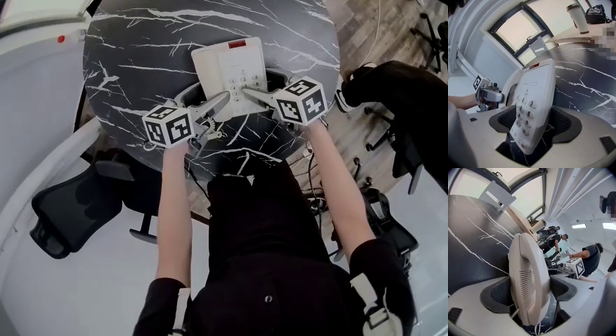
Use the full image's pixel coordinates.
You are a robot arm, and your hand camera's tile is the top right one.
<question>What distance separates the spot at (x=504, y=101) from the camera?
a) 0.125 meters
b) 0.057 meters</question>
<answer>a</answer>
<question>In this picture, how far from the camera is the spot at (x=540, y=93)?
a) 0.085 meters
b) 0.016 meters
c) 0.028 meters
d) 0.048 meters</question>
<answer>a</answer>
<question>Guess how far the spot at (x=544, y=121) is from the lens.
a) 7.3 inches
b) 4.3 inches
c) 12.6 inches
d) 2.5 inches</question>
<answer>d</answer>
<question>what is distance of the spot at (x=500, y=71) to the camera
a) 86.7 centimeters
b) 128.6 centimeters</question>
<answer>a</answer>
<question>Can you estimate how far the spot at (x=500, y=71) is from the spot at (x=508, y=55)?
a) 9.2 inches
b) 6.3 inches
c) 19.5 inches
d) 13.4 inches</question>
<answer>d</answer>
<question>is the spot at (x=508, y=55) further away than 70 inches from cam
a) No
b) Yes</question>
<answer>a</answer>
